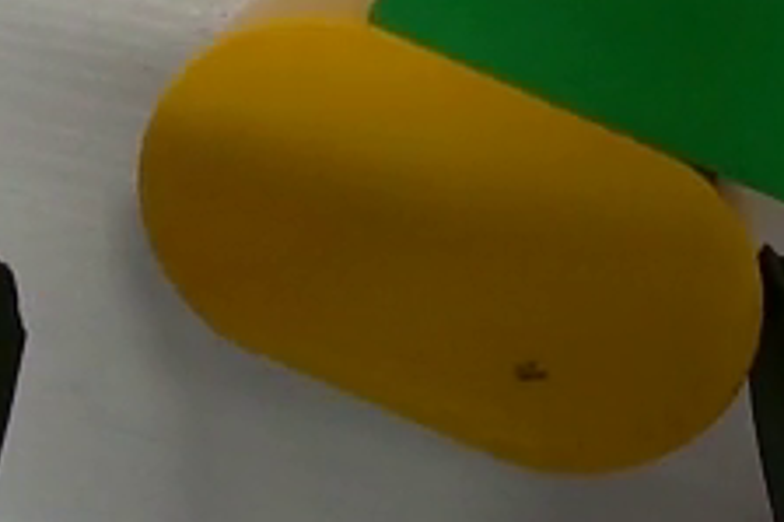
Question: If you cut the photo in half but wanted to keep the green lego seen at column 621, row 19, which half would you keep, right or left?
A) right B) left
Answer: A

Question: If this image were mirrored left-to-right, would the yellow oval lego seen at column 404, row 229 then be to the left or right of the green lego seen at column 621, row 19?
A) left B) right
Answer: B

